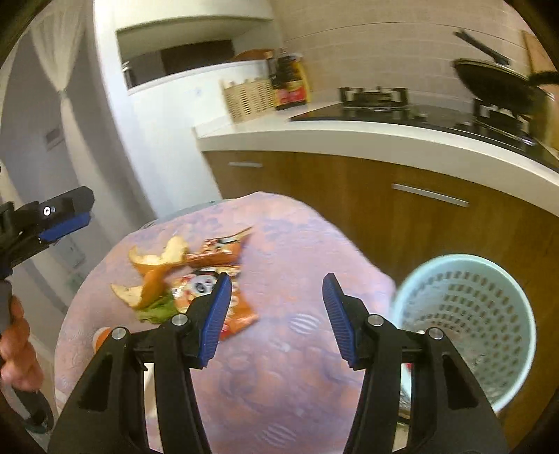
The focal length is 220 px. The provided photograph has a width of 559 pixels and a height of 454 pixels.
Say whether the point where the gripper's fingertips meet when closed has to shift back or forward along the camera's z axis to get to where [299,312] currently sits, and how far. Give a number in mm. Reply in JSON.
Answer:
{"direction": "forward", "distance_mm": 84}

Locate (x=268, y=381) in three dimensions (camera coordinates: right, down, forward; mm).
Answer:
(-9, 141, 160)

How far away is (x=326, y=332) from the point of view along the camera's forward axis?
0.188 meters

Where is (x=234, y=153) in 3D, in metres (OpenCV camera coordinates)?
(-0.129, -0.217, 0.601)

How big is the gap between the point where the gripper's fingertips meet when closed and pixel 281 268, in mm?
140

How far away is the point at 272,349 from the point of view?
186 mm

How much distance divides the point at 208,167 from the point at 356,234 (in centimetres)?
55.9

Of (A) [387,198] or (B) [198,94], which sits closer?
(A) [387,198]

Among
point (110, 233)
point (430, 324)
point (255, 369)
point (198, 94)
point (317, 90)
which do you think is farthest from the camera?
point (317, 90)

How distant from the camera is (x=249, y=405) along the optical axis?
0.465 feet

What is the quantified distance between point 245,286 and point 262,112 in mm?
704

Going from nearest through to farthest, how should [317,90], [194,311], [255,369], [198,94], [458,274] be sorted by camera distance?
[194,311] → [255,369] → [458,274] → [198,94] → [317,90]

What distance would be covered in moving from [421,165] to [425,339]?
0.311 m

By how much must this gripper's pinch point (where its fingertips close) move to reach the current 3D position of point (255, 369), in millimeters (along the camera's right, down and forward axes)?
(-23, 99, 42)

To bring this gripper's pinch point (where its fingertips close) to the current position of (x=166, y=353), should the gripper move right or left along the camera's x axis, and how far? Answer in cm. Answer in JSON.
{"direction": "left", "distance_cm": 3.9}

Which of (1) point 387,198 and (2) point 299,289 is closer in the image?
(2) point 299,289

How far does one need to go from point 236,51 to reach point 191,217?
3.739 ft

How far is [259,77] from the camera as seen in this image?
0.768 m

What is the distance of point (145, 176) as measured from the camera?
1.856 ft

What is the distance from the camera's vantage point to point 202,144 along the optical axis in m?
0.664

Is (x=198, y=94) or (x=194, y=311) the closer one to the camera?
(x=194, y=311)

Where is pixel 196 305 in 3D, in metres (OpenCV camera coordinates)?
(-0.037, 0.036, 0.089)

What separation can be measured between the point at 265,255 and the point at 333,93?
2.869 feet

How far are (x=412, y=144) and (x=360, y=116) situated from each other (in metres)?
0.171

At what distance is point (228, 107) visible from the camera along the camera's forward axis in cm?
70.8

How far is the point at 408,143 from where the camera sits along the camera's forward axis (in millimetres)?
274

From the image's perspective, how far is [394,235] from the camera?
16.22 inches
